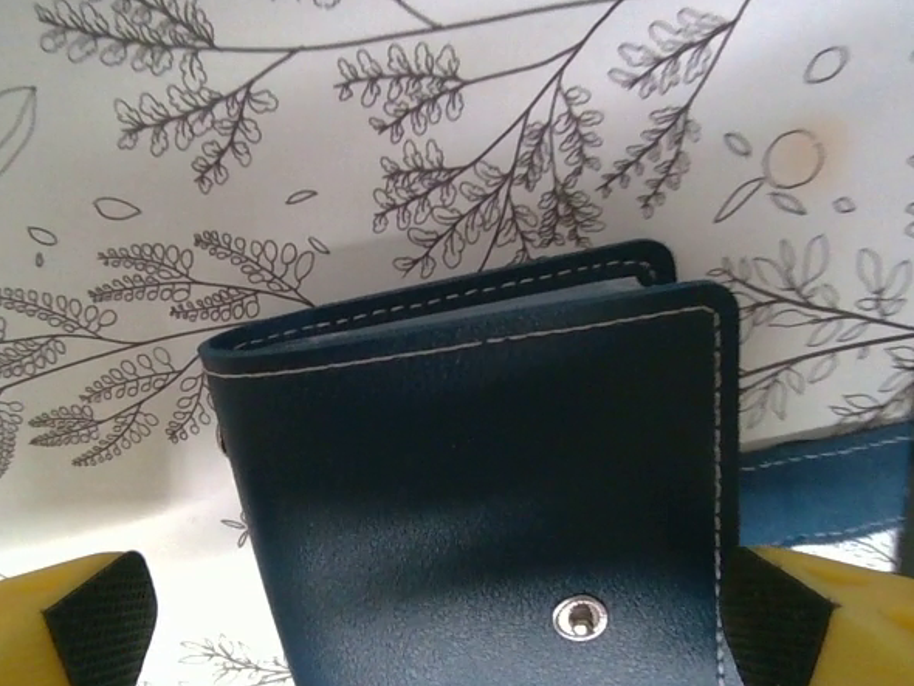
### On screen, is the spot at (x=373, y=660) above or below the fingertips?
below

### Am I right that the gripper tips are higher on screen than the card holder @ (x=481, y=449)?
no

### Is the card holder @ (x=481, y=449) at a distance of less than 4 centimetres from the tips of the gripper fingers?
yes

